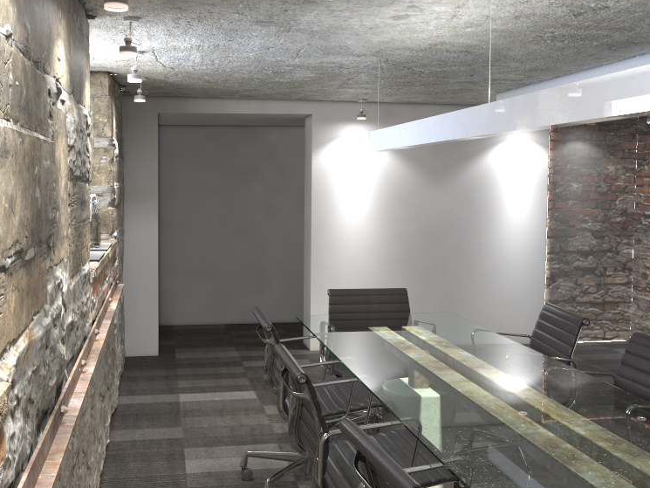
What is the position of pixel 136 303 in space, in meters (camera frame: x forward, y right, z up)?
(6.38, -1.56, -0.49)

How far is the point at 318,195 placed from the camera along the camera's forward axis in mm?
6623

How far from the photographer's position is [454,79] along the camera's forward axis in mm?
5169

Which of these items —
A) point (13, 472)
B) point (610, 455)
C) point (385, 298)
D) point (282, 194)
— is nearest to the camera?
point (13, 472)

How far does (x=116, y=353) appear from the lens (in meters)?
4.92

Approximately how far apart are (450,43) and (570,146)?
317cm

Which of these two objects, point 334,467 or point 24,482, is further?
point 334,467

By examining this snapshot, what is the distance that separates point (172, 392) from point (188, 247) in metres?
2.66

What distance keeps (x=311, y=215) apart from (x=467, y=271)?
59.4 inches

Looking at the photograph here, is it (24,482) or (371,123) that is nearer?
(24,482)

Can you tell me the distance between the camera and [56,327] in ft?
7.15

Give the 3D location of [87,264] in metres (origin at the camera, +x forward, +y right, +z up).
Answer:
(3.20, -0.99, -0.09)

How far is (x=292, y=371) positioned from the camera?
101 inches

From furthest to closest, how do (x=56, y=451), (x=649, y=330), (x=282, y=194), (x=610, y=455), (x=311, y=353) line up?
(x=282, y=194), (x=311, y=353), (x=649, y=330), (x=610, y=455), (x=56, y=451)

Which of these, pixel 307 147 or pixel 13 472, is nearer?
pixel 13 472

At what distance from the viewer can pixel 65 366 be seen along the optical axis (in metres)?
2.31

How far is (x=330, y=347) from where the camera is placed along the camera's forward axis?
349cm

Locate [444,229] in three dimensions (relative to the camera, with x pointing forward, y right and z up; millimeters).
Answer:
(6887, 1058, 133)

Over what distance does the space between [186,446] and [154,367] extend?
6.11 feet

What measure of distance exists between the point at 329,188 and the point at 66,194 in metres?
4.23

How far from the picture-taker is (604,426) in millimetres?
2415

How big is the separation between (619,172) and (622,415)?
151 inches

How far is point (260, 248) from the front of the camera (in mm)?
7929
